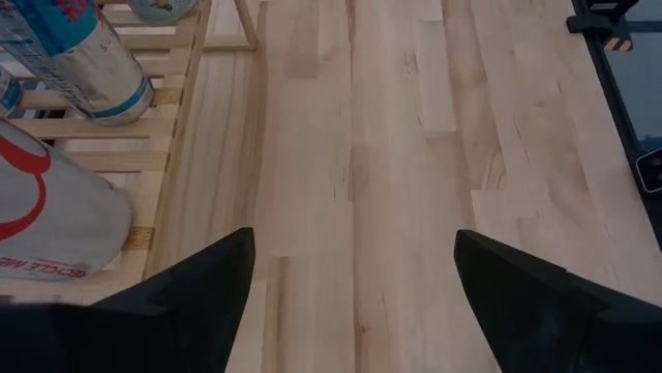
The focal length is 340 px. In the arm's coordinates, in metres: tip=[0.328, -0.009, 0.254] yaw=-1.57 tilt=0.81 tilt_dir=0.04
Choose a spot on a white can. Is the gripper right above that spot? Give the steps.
White can: pixel (65, 211)
Spot straight below the gripper: (353, 322)
Error right in the image ≈ -0.135 m
Error up in the image ≈ 0.027 m
Image right, in the arm's axes = (cos(yaw), sin(yaw)) = (cos(-1.57), sin(-1.57)) = (0.001, -1.000)
Image up, in the arm's axes = (-sin(yaw), cos(yaw)) = (1.000, 0.001)
Move = error right * image right + error up * image up = -0.135 * (0.001, -1.000) + 0.027 * (1.000, 0.001) = (0.027, 0.135) m
Target = tip + move = (0.328, -0.009) + (0.027, 0.135) = (0.355, 0.126) m
Distance to move = sqrt(0.027^2 + 0.135^2) = 0.138 m
Lined up (within 0.02 m)? 0.138 >= 0.02, so no
